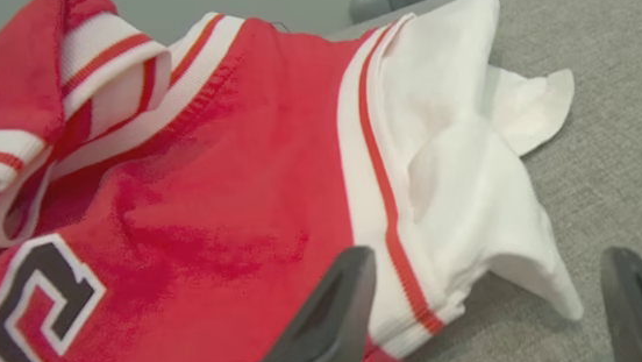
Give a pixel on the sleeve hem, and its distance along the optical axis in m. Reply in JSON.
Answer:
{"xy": [471, 184], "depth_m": 0.132}

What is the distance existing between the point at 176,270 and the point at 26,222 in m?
0.05

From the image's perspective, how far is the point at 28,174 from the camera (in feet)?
0.59

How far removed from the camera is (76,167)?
0.21m

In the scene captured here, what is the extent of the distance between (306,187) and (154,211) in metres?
0.04

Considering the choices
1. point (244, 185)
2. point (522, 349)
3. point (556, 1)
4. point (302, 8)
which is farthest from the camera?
point (302, 8)

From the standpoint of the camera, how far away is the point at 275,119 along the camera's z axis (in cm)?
21.1

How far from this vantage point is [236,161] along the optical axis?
0.651 feet

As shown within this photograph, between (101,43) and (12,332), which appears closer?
(12,332)

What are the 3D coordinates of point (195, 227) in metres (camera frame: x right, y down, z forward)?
(-0.033, 0.013, 0.169)

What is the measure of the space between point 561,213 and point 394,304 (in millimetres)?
58

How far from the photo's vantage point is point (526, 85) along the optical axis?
18.3cm

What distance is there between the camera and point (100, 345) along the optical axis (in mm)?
155

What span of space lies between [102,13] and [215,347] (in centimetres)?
10.9

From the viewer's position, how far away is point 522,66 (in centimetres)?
20.4

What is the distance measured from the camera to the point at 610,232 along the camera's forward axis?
13.7cm

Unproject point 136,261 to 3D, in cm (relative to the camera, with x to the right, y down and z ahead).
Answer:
(-4.8, 2.2, 16.7)

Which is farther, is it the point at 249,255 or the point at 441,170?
the point at 249,255
